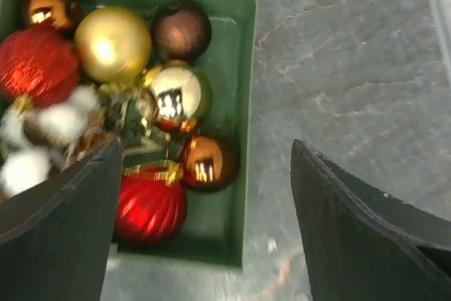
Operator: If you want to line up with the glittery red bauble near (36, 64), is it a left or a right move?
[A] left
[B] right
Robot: A
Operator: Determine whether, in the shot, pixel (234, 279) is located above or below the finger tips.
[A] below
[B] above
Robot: A
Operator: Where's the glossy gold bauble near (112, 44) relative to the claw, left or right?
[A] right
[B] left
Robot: B
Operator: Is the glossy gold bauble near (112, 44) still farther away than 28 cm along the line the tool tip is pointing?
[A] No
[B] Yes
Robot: A
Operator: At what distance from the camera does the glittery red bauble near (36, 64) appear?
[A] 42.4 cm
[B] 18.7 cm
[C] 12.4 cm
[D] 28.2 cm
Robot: D
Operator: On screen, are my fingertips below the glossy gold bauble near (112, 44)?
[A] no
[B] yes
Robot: B
